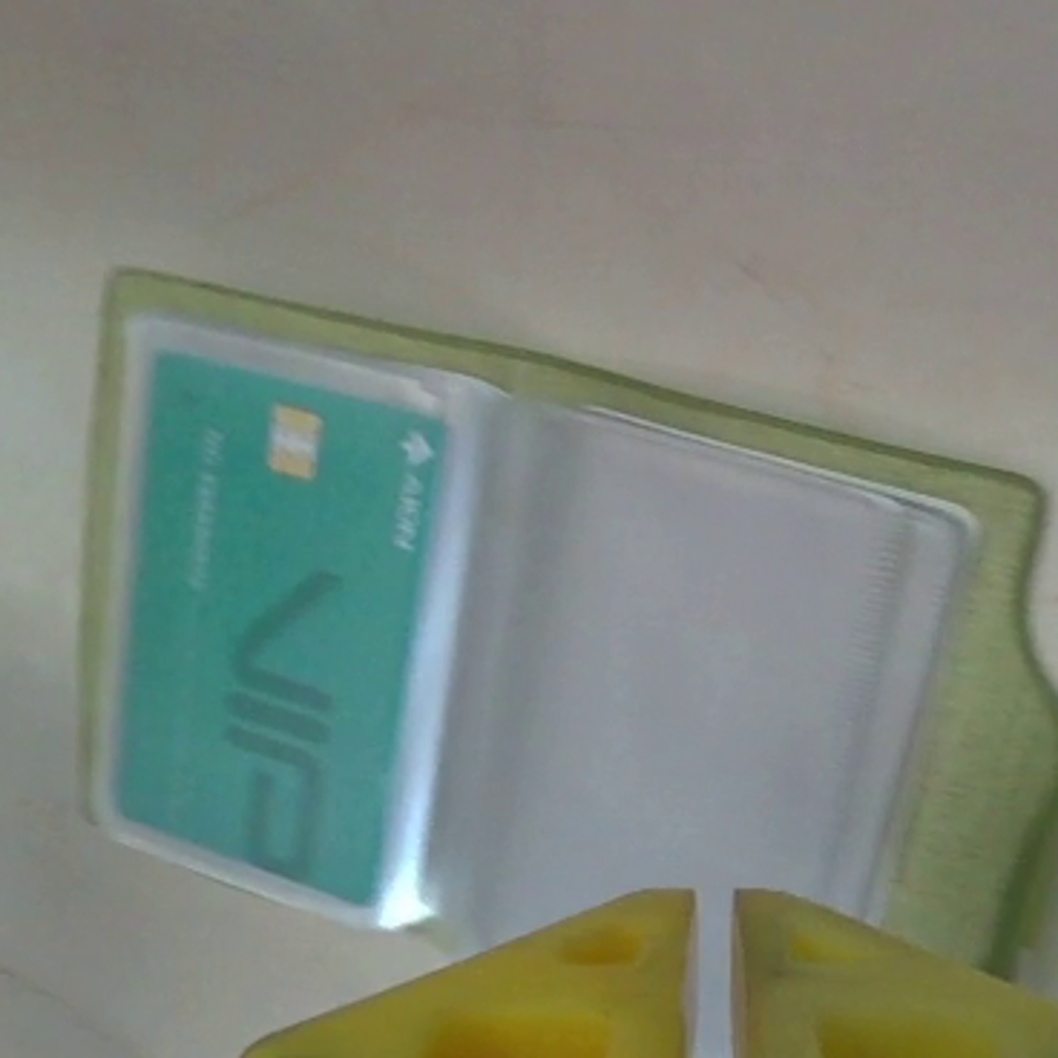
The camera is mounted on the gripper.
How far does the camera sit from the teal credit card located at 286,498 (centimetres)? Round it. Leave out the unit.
18

